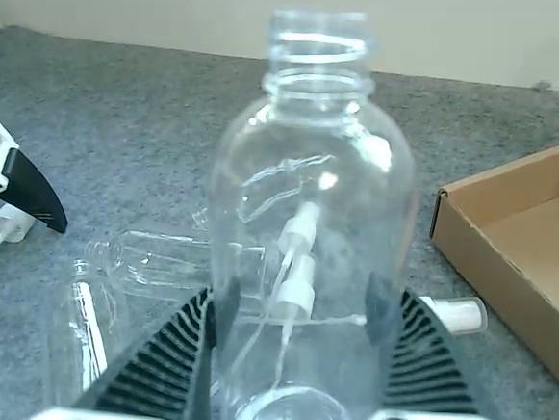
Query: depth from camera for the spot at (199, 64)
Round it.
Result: 51 centimeters
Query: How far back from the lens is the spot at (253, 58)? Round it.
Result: 51 centimeters
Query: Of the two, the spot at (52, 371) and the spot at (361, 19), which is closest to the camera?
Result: the spot at (52, 371)
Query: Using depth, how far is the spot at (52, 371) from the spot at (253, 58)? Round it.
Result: 39 centimeters
